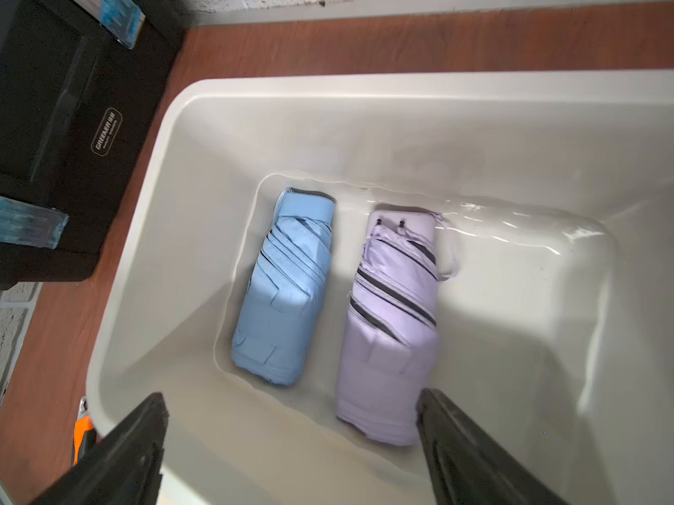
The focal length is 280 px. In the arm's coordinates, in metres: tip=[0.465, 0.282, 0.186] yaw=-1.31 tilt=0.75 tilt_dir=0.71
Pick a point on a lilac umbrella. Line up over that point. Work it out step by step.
Lilac umbrella: at (391, 331)
Going straight down, the gripper lands at: (362, 354)
Offset right in the picture ≈ 0.022 m
Offset up in the picture ≈ 0.017 m
Picture right, in the arm's axes = (cos(yaw), sin(yaw)) = (cos(-1.31), sin(-1.31)) = (0.258, -0.966)
Picture up, in the arm's axes = (-sin(yaw), cos(yaw)) = (0.966, 0.258)
Move = offset right · picture right + offset up · picture up = 0.022 · (0.258, -0.966) + 0.017 · (0.966, 0.258) = (0.022, -0.017) m
Target = tip + move = (0.465, 0.282) + (0.022, -0.017) = (0.487, 0.265) m
Distance to move = √(0.022² + (-0.017)²) = 0.028 m
Lined up before moving (within 0.02 m)? 0.028 ≥ 0.02, so no
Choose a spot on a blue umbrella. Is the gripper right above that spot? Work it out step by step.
Blue umbrella: at (286, 297)
Going straight down, the gripper lands at: (362, 354)
Offset right in the picture ≈ -0.065 m
Offset up in the picture ≈ 0.041 m
Picture right, in the arm's axes = (cos(yaw), sin(yaw)) = (cos(-1.31), sin(-1.31)) = (0.258, -0.966)
Picture up, in the arm's axes = (-sin(yaw), cos(yaw)) = (0.966, 0.258)
Move = offset right · picture right + offset up · picture up = -0.065 · (0.258, -0.966) + 0.041 · (0.966, 0.258) = (0.023, 0.073) m
Target = tip + move = (0.465, 0.282) + (0.023, 0.073) = (0.488, 0.355) m
Distance to move = √(0.023² + 0.073²) = 0.077 m
Lined up (within 0.02 m)? 0.077 ≥ 0.02, so no
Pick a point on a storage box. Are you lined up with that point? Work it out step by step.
Storage box: at (343, 81)
Going straight down, the gripper lands at: (362, 354)
Offset right in the picture ≈ 0.012 m (as if seen from straight overhead; perspective puts the point's pixel left of the landing spot)
Offset up in the picture ≈ 0.139 m
Picture right, in the arm's axes = (cos(yaw), sin(yaw)) = (cos(-1.31), sin(-1.31)) = (0.258, -0.966)
Picture up, in the arm's axes = (-sin(yaw), cos(yaw)) = (0.966, 0.258)
Move = offset right · picture right + offset up · picture up = 0.012 · (0.258, -0.966) + 0.139 · (0.966, 0.258) = (0.137, 0.024) m
Target = tip + move = (0.465, 0.282) + (0.137, 0.024) = (0.602, 0.306) m
Distance to move = √(0.137² + 0.024²) = 0.139 m
Lined up (within 0.02 m)? 0.139 ≥ 0.02, so no
